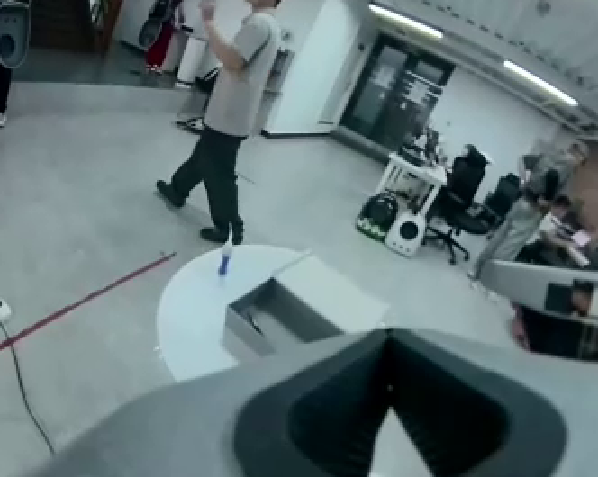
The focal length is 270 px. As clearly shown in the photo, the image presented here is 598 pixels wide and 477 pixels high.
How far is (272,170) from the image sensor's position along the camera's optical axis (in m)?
3.066

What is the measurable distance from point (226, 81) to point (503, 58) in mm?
4000

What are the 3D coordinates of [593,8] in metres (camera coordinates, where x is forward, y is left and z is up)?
(0.883, -2.382, 1.972)

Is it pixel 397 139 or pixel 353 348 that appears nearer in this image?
pixel 353 348

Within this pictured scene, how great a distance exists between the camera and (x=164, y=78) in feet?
11.506

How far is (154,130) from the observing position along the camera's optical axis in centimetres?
279.6

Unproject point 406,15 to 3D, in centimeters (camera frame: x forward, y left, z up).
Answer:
(283.3, -132.6, 315.8)

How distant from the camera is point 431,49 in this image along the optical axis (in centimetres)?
371.2

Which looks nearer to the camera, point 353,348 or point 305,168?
point 353,348

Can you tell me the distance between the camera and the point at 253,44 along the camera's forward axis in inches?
44.65

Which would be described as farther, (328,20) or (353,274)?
(328,20)

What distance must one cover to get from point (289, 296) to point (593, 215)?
451.5 cm

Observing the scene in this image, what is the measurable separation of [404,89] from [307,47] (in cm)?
217.7

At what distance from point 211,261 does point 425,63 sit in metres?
5.253

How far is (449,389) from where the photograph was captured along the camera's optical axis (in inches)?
2.73

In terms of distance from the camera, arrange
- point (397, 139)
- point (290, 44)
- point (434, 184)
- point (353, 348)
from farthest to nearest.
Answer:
point (397, 139)
point (290, 44)
point (434, 184)
point (353, 348)

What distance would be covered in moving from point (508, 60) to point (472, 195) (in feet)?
7.388

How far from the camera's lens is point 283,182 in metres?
2.894

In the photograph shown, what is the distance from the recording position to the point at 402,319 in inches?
69.17

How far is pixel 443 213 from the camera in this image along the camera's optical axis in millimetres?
2633

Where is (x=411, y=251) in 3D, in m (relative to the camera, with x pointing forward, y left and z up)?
(2.408, -1.043, -0.140)

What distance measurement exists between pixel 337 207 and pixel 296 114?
2.146 meters

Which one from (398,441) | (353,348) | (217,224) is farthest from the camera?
(217,224)
